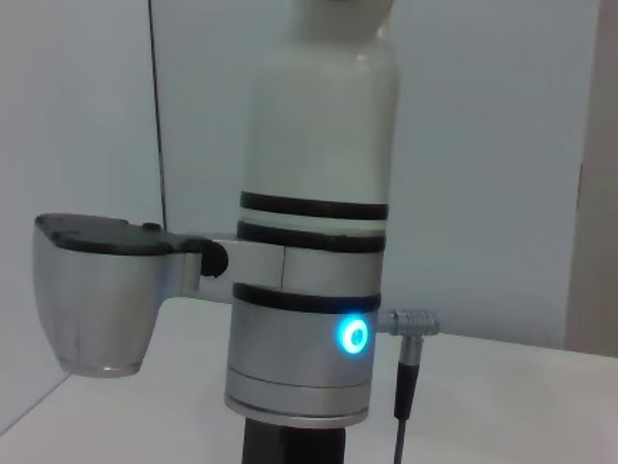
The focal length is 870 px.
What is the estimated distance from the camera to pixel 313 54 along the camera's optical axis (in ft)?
1.042

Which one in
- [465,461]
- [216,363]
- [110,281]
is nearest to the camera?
[110,281]

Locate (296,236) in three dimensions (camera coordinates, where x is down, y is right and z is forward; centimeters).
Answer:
(0.2, -0.5, 32.1)

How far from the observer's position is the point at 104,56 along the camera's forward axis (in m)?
0.735

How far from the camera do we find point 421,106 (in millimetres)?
780

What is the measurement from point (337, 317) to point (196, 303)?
574 mm

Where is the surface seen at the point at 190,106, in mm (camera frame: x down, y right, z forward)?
(-121, -114, 829)

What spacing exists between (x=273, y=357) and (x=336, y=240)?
0.050 meters

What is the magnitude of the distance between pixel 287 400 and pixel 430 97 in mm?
497

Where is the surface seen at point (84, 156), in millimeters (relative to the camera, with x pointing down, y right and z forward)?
(-64, -189, 723)

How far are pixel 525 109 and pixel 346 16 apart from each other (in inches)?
18.85

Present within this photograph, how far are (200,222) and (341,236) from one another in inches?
22.08

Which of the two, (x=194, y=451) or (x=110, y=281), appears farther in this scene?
(x=194, y=451)

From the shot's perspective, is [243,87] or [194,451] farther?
[243,87]

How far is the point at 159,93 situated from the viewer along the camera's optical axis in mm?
831

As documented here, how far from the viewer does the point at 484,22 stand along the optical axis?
744mm

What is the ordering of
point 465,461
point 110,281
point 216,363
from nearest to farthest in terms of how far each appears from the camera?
point 110,281 < point 465,461 < point 216,363

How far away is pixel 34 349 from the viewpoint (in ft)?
2.244

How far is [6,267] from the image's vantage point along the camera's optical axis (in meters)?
0.637

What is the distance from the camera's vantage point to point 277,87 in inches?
12.63

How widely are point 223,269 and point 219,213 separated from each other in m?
0.540

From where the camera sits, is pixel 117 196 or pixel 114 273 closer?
pixel 114 273

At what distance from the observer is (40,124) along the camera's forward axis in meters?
0.657
